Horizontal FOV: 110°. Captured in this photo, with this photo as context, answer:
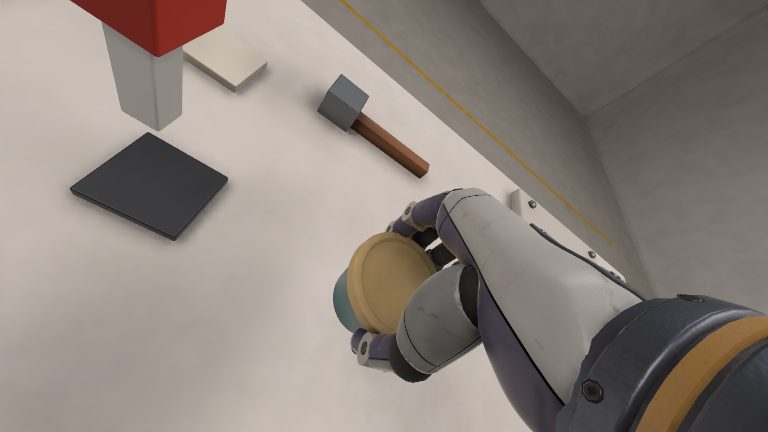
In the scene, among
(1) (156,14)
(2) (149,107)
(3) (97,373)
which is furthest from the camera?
(3) (97,373)

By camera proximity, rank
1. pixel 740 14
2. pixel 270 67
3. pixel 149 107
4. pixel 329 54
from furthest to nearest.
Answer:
pixel 740 14 > pixel 329 54 > pixel 270 67 > pixel 149 107

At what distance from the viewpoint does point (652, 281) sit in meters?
4.08

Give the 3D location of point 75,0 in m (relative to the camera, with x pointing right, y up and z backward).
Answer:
(-0.138, 0.096, -0.121)

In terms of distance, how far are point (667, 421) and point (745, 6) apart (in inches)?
353.58

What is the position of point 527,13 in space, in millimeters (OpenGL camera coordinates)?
(3038, 4287, -5706)

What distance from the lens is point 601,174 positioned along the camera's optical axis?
17.636 feet

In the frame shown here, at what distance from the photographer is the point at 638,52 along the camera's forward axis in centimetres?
574.0

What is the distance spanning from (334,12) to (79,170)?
2631 millimetres

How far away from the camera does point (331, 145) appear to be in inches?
17.67

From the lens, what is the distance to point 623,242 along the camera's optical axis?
4.23 meters

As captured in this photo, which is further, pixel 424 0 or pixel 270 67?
pixel 424 0

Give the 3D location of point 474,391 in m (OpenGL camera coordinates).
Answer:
(0.135, -0.262, -0.402)

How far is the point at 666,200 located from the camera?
449.7cm

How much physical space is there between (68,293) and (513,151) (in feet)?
11.87

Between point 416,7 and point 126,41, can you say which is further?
point 416,7

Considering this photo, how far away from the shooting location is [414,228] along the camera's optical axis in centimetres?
18.5

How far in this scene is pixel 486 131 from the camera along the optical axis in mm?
3024

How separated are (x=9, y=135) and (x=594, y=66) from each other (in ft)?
27.76

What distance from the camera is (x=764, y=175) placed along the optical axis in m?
3.70

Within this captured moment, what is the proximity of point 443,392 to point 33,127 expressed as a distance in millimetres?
535

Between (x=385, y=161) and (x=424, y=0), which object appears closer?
(x=385, y=161)

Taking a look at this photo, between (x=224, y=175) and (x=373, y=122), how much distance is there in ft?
0.90
